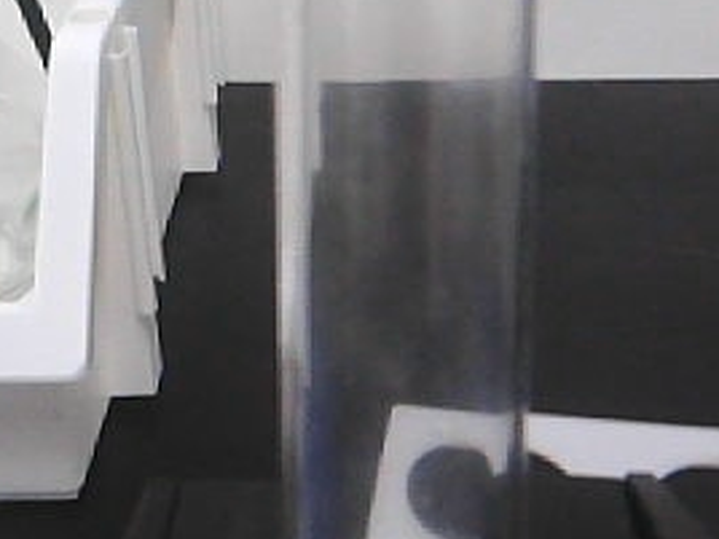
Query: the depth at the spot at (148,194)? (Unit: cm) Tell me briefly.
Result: The spot at (148,194) has a depth from the camera of 34.0 cm.
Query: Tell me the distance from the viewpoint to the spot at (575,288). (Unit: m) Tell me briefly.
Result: The depth of the spot at (575,288) is 0.417 m.
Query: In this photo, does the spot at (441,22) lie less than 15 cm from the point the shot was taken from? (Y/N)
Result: Y
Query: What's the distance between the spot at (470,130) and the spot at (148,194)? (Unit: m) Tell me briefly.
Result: The real-world distance between the spot at (470,130) and the spot at (148,194) is approximately 0.260 m.
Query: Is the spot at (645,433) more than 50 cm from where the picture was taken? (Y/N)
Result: N
